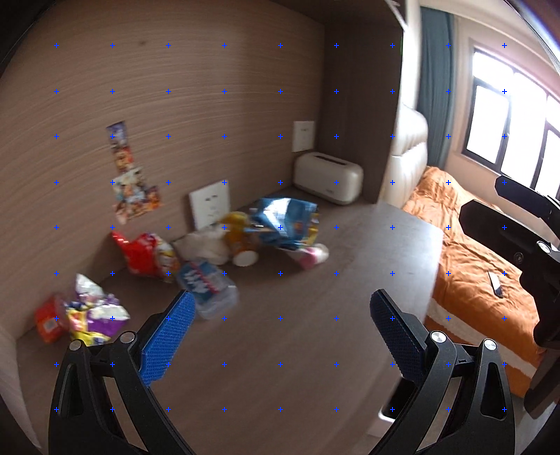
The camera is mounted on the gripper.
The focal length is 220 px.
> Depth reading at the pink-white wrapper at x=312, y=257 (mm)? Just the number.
328
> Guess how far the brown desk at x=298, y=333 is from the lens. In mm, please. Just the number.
252
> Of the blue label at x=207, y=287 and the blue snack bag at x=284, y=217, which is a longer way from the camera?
blue snack bag
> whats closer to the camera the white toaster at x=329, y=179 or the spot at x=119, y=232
spot at x=119, y=232
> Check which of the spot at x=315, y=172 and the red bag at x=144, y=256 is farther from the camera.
spot at x=315, y=172
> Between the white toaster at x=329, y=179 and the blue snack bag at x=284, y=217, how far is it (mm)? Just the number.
245
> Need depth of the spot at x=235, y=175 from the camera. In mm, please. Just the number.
432
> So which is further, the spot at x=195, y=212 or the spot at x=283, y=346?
spot at x=195, y=212
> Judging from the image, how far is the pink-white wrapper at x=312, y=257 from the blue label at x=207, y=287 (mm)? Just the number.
161
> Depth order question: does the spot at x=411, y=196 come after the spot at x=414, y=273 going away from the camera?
Yes
